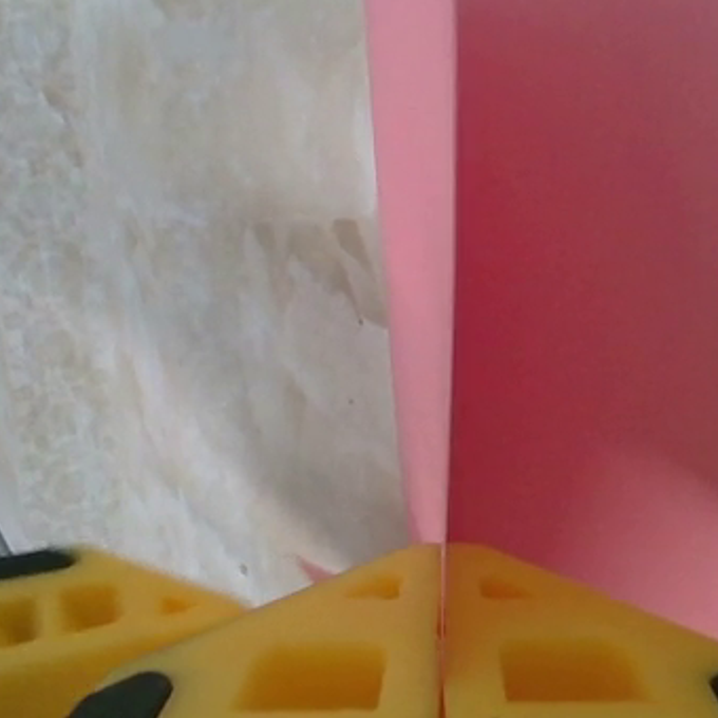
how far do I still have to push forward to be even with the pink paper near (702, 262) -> About 22 mm, forward only.
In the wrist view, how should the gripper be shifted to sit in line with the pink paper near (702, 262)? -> Shift 31 mm right and 29 mm up.
